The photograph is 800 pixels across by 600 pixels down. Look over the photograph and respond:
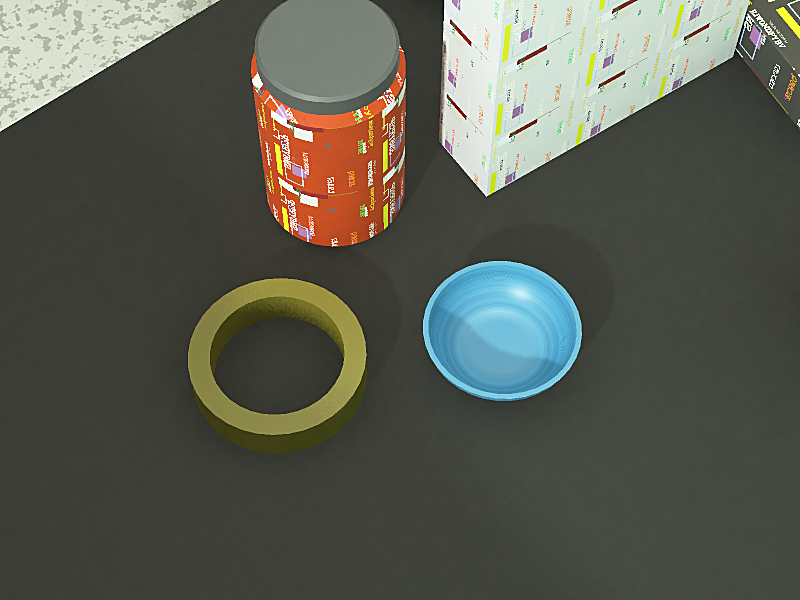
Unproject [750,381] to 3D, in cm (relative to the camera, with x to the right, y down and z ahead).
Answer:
(20.2, 4.7, 86.3)

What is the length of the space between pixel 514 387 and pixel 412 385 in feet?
0.19

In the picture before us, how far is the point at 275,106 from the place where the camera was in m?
0.81

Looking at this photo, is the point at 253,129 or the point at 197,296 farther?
the point at 253,129

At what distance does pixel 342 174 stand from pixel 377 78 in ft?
0.23

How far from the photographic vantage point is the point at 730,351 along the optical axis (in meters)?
0.87

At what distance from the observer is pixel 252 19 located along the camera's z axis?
3.287 feet

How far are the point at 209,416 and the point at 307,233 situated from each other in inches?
5.16

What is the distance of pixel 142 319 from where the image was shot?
88.3 centimetres

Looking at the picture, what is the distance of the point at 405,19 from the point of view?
1.00 metres

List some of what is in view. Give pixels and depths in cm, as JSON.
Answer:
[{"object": "jar", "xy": [331, 118], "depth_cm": 80.1}]

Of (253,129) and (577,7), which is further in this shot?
(253,129)

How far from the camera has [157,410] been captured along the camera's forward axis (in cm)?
85.2

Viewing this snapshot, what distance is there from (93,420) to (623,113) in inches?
15.04

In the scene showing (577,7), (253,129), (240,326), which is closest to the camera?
(577,7)

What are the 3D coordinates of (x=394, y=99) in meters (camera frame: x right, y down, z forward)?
(-0.003, -0.109, 0.814)

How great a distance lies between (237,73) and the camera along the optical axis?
3.209ft

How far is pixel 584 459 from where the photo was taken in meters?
0.84
